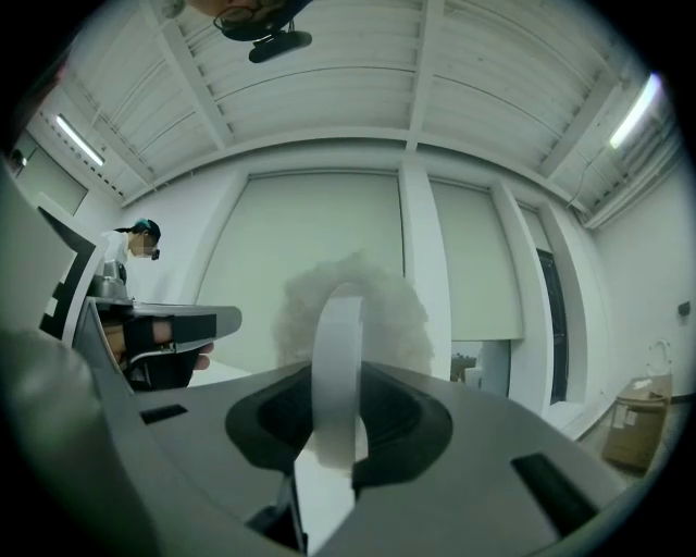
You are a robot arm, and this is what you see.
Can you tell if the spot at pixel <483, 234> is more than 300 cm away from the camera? No.
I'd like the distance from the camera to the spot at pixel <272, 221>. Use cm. 127.1 cm.
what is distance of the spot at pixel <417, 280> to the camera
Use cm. 92.4 cm.
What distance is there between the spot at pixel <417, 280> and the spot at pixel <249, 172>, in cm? 198.3 cm.
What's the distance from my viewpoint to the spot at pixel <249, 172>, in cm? 147.0 cm.
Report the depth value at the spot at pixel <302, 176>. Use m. 1.485 m.
